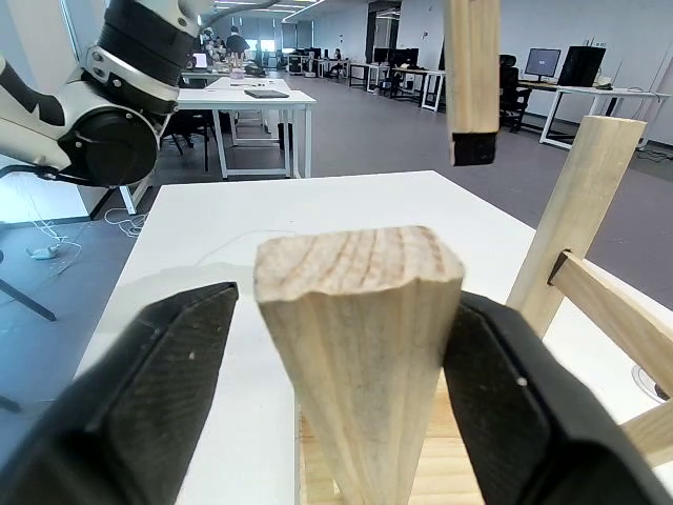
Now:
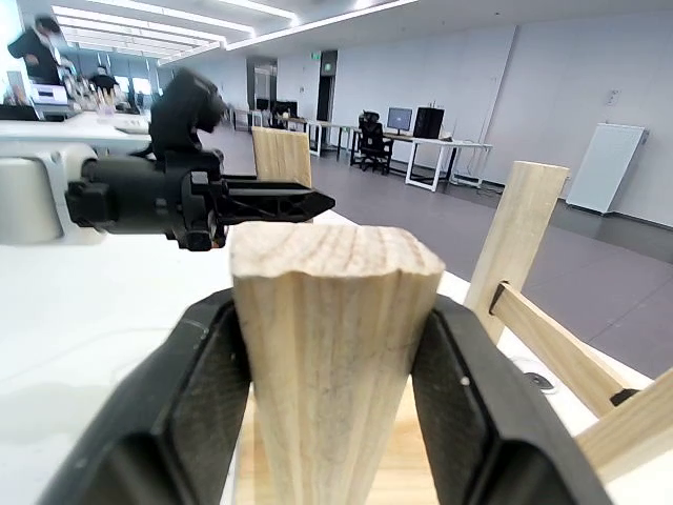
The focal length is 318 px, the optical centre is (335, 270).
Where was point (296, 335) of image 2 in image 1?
moved
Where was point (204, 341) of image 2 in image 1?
on the gripper
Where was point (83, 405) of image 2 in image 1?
hidden
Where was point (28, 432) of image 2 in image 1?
hidden
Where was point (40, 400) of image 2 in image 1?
hidden
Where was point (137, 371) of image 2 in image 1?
on the gripper
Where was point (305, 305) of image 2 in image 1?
moved
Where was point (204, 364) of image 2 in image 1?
on the gripper
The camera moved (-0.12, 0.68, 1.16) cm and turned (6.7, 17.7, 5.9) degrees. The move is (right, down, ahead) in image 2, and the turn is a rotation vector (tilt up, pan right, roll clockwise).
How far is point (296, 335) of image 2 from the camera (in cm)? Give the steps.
In image 1: it moved, so can't triangulate
Depth by eye ≈ 7.1 cm
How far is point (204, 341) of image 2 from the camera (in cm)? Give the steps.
In image 1: it moves with the camera, so can't triangulate
Depth by eye ≈ 6.6 cm
